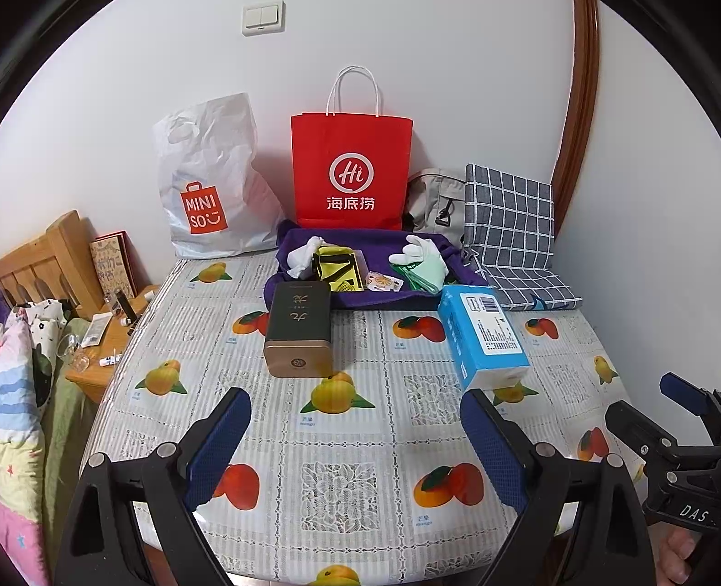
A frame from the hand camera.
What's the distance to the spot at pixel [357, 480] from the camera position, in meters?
0.246
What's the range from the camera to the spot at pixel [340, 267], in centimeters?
47.4
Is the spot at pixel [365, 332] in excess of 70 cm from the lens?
no
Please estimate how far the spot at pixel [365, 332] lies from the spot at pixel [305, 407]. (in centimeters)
14.6
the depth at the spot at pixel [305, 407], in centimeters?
31.0
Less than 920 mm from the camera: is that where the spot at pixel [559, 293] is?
yes
